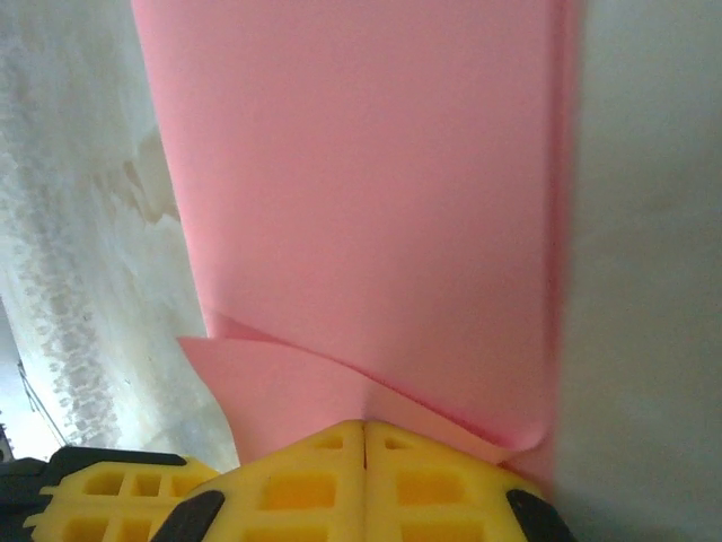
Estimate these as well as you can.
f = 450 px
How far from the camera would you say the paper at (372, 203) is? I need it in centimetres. Looks like 8 centimetres.
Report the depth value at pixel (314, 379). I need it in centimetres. Close to 10 centimetres.
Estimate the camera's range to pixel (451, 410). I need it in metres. Roughly 0.08 metres from the viewpoint.
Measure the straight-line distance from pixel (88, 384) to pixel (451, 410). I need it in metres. Around 0.30 metres.
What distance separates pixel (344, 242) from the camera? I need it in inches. Pixel (344, 242) sits about 3 inches away.
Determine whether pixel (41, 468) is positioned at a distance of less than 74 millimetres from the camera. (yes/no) No
